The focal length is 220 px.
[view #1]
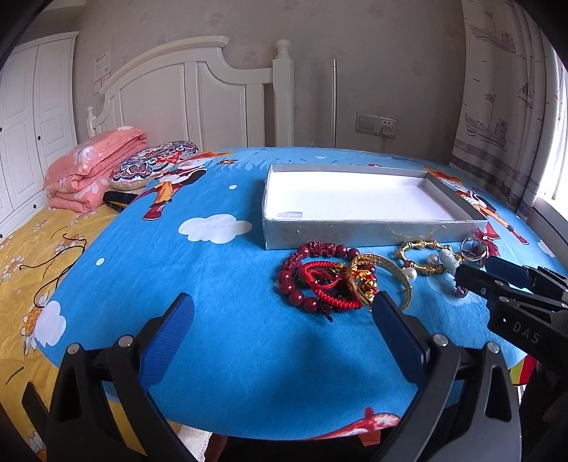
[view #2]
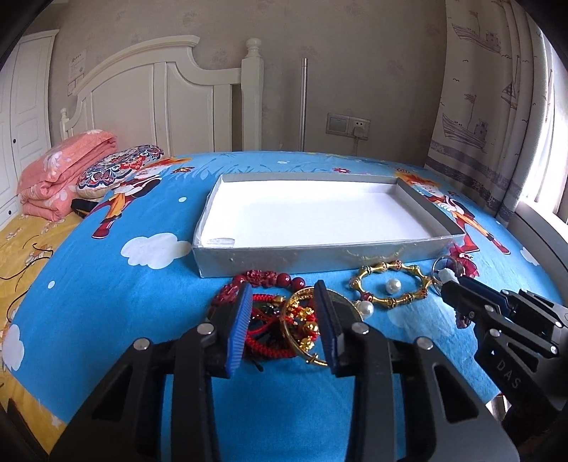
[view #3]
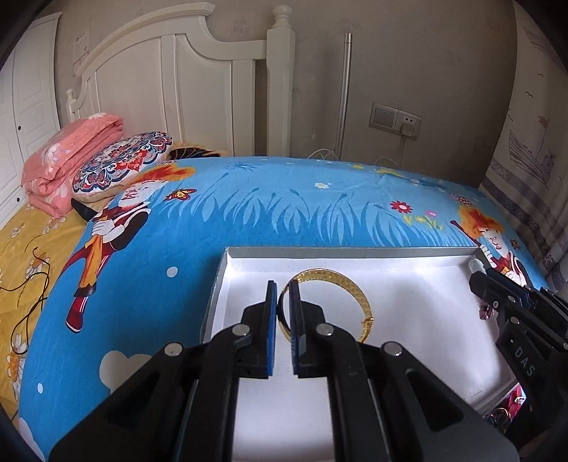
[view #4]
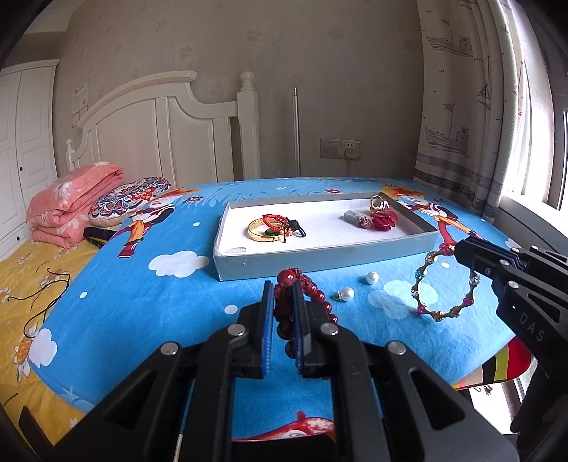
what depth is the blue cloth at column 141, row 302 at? 19.8 centimeters
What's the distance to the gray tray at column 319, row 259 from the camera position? 23.6 centimeters
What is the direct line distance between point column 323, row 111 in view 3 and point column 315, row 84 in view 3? 10.0 centimeters
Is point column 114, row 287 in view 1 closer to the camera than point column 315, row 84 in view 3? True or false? true
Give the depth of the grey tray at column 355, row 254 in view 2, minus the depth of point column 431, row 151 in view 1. -58.3 centimeters
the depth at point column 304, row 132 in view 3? 70.7 centimeters
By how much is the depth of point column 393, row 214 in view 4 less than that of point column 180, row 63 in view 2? 33.4 centimeters
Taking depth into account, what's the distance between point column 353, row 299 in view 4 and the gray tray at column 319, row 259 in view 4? 5.8 centimeters
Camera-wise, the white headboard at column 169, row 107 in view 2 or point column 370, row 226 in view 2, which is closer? point column 370, row 226 in view 2
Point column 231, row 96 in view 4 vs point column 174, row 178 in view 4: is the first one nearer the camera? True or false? true
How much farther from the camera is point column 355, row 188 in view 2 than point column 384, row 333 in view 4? 16.9 centimeters
